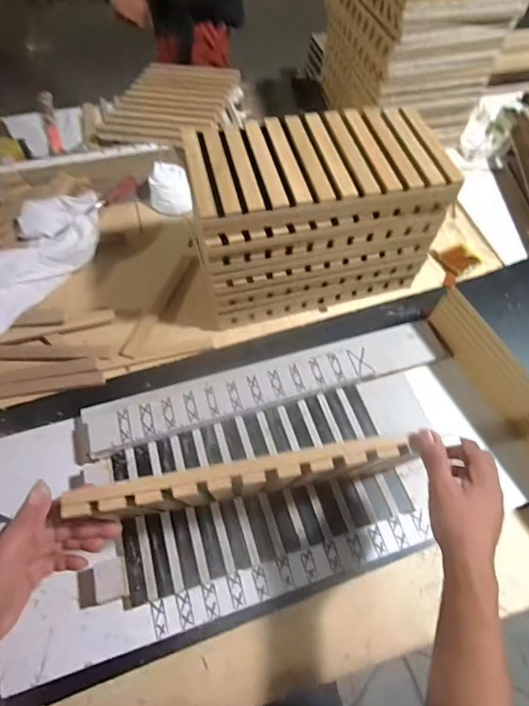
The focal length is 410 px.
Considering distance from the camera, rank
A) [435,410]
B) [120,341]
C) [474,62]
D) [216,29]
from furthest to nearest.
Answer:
[216,29]
[474,62]
[120,341]
[435,410]

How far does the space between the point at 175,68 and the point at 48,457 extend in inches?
38.57

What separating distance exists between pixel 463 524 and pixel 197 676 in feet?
1.17

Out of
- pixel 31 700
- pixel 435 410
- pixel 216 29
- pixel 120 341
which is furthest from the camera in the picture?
pixel 216 29

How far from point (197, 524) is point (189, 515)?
0.01 meters

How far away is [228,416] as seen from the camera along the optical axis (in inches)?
22.53

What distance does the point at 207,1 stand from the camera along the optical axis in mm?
1033

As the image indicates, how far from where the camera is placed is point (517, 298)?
1.996ft

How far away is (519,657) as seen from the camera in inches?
45.80

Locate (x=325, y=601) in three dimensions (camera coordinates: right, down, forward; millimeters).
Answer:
(75, 308, 510)

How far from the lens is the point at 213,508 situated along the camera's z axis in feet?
1.71

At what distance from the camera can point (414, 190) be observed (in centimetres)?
55.1

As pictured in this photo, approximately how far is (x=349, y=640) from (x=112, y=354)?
51.3 centimetres

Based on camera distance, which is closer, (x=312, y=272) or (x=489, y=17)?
(x=312, y=272)

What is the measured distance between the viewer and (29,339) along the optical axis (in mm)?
653

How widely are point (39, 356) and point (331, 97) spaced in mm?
921

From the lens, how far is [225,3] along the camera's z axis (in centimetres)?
106.8

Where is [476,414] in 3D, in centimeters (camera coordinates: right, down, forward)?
(33.8, 9.8, 65.7)

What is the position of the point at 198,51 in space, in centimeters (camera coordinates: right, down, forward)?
(-18.5, -84.7, 114.9)

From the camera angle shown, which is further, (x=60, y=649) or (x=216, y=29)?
(x=216, y=29)

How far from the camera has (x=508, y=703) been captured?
0.31 m

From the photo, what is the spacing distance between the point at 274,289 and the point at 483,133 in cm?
72.0

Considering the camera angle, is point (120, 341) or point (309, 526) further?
point (120, 341)
